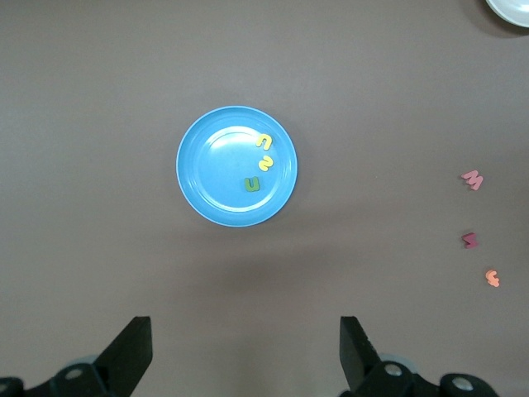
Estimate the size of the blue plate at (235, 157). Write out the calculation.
Physical size ≈ 19.8 cm
Edge pixels: (176, 166), (297, 166)
Apparent size = 297 - 176 = 121 px
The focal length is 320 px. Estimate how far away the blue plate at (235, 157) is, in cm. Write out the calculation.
Distance = focal length · physical size / apparent size = 320 · 19.8 / 121 = 52.4 cm
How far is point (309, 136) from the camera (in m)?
0.542
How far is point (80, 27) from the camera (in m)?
0.511
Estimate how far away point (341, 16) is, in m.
0.513
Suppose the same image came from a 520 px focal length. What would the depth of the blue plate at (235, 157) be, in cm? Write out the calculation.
Distance = focal length · physical size / apparent size = 520 · 19.8 / 121 = 85.1 cm
